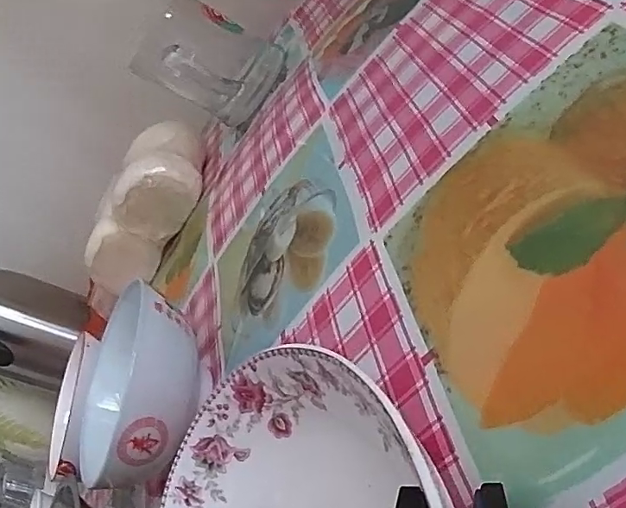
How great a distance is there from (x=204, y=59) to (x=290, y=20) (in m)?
0.138

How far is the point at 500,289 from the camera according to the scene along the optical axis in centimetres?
13.6

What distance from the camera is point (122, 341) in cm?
31.1

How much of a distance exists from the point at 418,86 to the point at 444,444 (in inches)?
6.14

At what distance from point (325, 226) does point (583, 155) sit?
0.125 m

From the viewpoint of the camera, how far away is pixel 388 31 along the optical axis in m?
0.276

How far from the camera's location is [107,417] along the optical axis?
0.975 feet

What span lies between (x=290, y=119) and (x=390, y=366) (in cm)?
21.4

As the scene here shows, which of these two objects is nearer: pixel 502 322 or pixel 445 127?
pixel 502 322

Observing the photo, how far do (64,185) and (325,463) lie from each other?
615 mm

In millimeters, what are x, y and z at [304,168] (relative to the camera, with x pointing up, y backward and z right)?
(46, -283, -6)

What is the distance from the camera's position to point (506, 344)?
127 mm

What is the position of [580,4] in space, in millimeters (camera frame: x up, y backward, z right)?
(96, -160, 88)

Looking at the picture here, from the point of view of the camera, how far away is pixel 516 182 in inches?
5.83

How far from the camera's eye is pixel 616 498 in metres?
0.085

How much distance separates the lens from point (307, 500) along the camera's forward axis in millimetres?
161

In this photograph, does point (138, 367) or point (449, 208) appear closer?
point (449, 208)

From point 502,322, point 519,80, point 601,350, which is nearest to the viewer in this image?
point 601,350

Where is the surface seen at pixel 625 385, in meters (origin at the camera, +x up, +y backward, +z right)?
(-0.026, -0.094, 0.065)

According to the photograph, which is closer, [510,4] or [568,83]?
[568,83]

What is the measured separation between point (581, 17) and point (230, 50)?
311 millimetres

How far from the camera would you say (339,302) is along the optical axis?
0.200 meters

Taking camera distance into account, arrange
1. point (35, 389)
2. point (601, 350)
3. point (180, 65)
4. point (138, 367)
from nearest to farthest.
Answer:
1. point (601, 350)
2. point (138, 367)
3. point (180, 65)
4. point (35, 389)
